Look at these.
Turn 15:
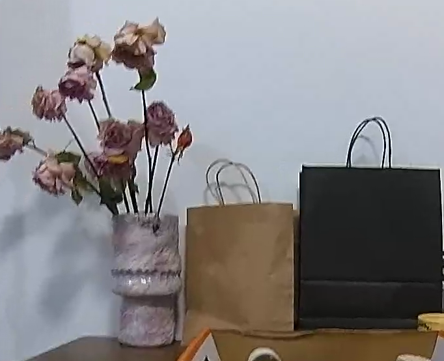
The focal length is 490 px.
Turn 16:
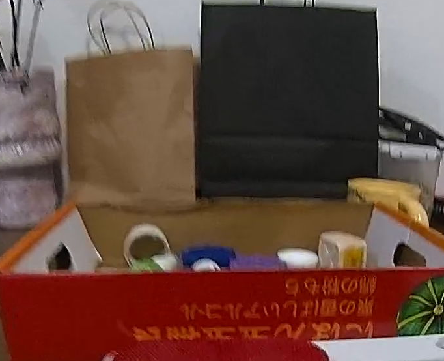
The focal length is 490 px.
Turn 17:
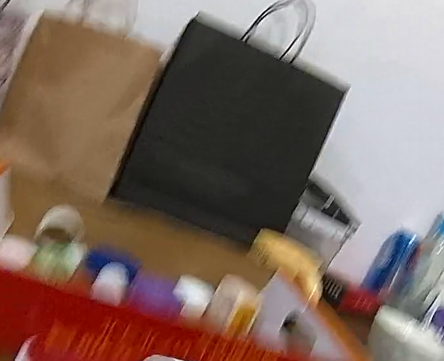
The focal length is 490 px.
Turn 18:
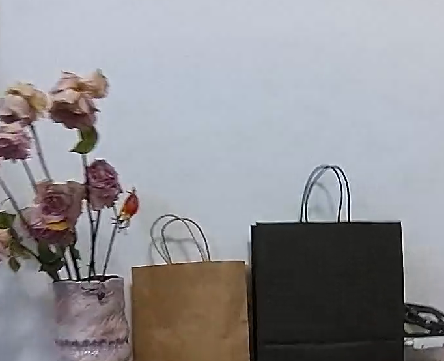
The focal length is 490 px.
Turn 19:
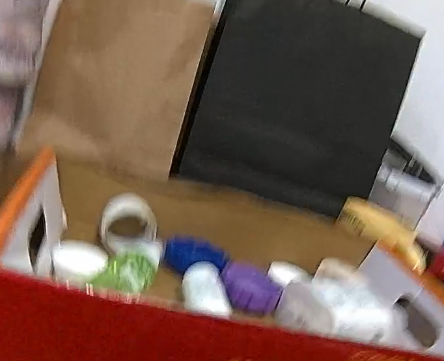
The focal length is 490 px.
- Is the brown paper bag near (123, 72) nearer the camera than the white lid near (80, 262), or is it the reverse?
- The white lid, by the look of it.
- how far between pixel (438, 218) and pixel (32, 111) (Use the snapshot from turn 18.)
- I get 762 millimeters.
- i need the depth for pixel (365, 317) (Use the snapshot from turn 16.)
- It's roughly 290 millimeters from the lens.
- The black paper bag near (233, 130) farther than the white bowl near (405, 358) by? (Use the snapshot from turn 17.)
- Something like 197 millimeters.
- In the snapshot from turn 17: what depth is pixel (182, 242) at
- Its depth is about 521 millimeters.
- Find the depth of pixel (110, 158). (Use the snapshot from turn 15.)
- Looks like 786 millimeters.
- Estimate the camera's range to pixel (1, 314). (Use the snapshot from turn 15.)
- 1001 millimeters, roughly.
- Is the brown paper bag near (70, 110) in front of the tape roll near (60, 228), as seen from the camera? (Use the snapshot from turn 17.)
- no
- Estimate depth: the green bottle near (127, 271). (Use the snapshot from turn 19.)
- The depth is 310 millimeters.
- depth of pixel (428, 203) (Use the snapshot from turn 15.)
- Maybe 794 millimeters.
